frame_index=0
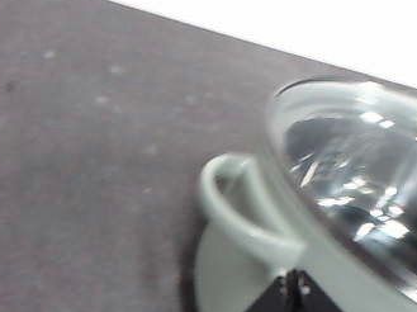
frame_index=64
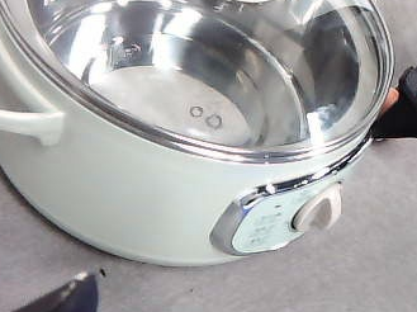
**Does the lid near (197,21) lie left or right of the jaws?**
Left

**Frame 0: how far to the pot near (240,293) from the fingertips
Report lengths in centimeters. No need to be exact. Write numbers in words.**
Seventeen centimetres

